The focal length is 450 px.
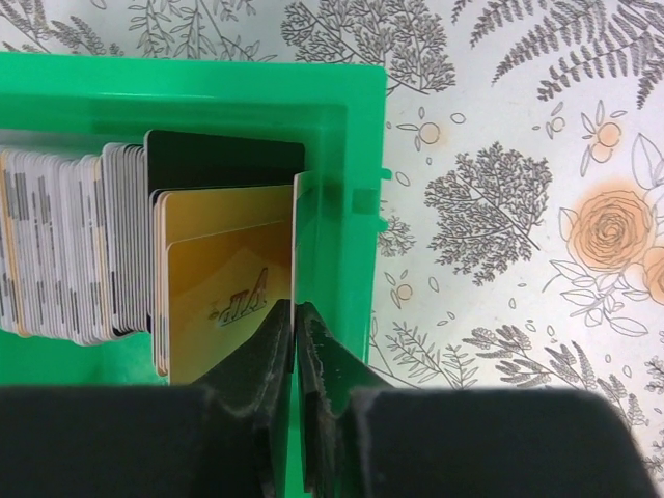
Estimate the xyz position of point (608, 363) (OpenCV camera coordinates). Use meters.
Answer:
(0.137, 0.057, 0.232)

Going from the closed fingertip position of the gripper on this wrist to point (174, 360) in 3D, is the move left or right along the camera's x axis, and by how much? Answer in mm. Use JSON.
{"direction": "left", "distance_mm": 30}

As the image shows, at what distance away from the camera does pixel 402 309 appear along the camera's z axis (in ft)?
0.702

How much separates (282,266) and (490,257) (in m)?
0.106

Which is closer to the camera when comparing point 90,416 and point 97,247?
point 90,416

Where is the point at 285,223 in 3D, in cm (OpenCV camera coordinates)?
(-1.7, -0.9, 15.7)

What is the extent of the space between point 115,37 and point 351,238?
13.6 cm

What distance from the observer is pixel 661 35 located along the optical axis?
203 millimetres

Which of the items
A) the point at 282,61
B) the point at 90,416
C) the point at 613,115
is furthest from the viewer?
the point at 613,115

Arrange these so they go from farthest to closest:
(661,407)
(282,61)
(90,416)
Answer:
(661,407)
(282,61)
(90,416)

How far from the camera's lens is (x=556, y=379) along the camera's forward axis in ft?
0.756

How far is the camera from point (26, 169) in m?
0.110

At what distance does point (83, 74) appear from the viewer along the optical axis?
0.110m

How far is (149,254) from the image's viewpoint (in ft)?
0.383

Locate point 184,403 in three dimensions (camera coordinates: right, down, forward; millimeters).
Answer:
(-11, 12, 33)

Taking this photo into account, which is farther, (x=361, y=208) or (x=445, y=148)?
(x=445, y=148)

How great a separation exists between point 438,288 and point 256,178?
10.8 centimetres

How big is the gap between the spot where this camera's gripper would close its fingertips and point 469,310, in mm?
104

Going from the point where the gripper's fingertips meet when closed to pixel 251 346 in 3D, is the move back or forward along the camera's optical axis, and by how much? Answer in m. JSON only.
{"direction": "back", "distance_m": 0.049}

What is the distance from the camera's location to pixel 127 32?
17.7 cm

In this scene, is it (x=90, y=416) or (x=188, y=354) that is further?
(x=188, y=354)

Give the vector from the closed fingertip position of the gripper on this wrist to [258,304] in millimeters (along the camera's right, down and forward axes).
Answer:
(-12, -1, 1)

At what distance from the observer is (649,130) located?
21.1cm

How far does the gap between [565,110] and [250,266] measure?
15.7 centimetres

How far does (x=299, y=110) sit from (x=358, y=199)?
30 millimetres

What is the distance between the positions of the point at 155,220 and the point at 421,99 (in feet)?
0.434

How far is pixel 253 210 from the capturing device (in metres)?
0.140
